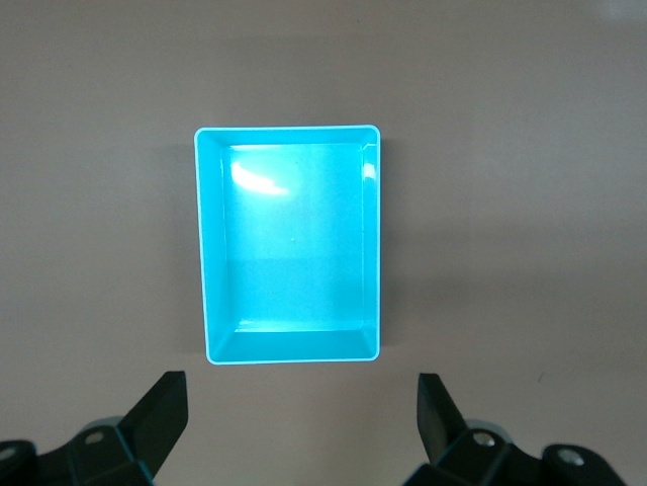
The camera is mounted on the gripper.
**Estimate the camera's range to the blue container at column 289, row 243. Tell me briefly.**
62.6cm or so.

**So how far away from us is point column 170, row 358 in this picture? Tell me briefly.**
The camera is 64.3cm from point column 170, row 358.

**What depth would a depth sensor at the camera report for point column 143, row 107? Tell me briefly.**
The camera is 59.1cm from point column 143, row 107.

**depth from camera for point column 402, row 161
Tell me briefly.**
The camera is 61.4cm from point column 402, row 161.

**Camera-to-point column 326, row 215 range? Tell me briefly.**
About 62.2cm from the camera.

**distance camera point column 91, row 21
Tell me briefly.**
Depth: 57.3cm.

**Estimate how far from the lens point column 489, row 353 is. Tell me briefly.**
Looks like 66.1cm.

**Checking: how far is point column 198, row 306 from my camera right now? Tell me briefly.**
That's 63.4cm.

